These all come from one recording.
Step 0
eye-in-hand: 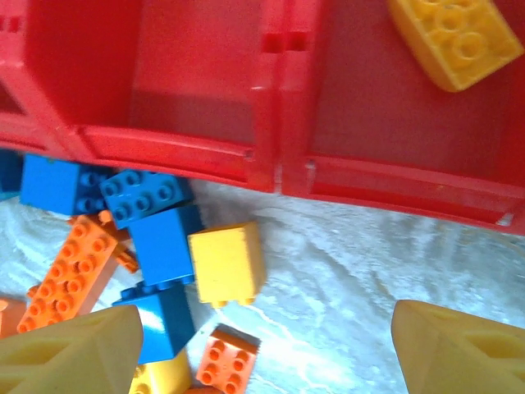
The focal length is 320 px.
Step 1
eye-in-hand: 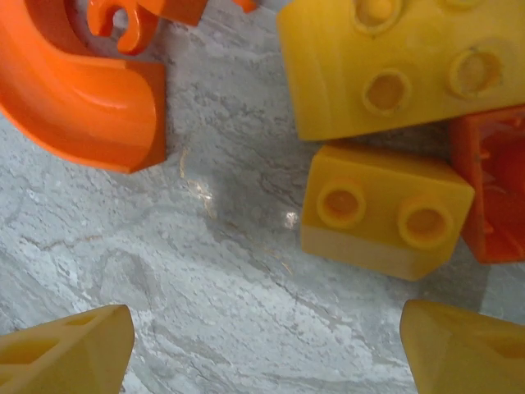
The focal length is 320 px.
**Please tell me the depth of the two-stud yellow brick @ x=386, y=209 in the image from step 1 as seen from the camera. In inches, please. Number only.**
3

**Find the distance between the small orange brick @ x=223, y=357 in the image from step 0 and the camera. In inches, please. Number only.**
8

